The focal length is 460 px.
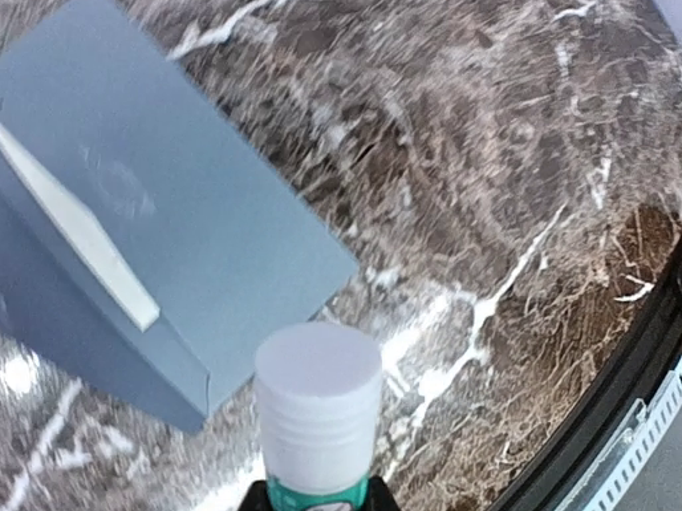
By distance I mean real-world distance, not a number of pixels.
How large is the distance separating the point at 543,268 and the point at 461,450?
0.126m

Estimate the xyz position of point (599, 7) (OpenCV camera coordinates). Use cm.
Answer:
(23.7, -22.1, 32.5)

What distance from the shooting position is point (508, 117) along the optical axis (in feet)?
0.905

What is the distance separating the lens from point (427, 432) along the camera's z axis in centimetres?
24.7

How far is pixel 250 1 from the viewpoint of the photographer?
22.5 cm

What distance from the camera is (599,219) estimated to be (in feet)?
0.984

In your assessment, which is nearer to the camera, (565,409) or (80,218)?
(80,218)

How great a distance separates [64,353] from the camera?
16.1cm

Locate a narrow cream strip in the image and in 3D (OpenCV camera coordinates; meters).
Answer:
(78, 230), at (-0.124, -0.012, 0.192)

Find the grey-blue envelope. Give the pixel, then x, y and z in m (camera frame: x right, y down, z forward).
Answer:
[174, 201], at (-0.080, -0.026, 0.208)

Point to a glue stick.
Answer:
(319, 418)

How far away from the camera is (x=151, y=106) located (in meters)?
0.206

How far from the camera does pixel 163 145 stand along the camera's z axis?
20.7 centimetres

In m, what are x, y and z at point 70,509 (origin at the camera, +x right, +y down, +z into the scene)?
(-0.138, 0.133, 0.182)

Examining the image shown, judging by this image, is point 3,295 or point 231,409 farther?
point 231,409

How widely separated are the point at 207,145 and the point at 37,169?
0.088m

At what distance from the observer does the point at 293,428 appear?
6.1 centimetres

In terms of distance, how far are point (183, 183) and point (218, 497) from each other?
16.1 cm

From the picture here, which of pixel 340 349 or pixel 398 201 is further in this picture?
pixel 398 201

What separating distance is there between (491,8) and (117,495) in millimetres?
382
